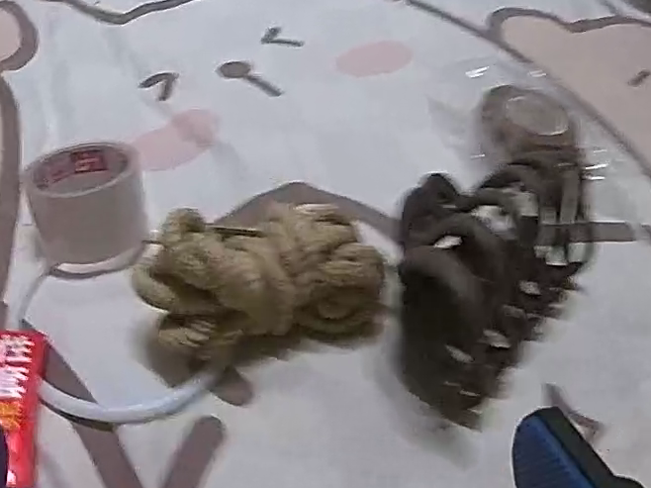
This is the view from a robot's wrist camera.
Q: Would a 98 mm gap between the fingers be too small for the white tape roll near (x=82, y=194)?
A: No
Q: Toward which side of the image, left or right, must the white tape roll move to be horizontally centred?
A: Right
